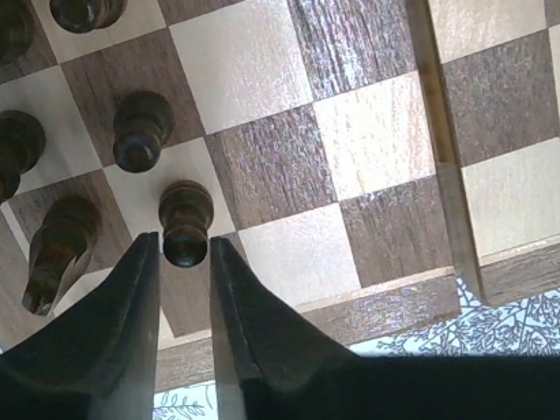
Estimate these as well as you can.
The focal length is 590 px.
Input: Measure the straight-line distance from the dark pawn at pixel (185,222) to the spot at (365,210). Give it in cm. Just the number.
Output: 5.3
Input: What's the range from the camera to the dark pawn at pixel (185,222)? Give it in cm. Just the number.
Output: 14.9
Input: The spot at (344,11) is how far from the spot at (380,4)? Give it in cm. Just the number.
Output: 0.9
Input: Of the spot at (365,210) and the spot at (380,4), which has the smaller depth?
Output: spot at (380,4)
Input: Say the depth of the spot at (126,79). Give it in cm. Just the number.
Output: 14.6
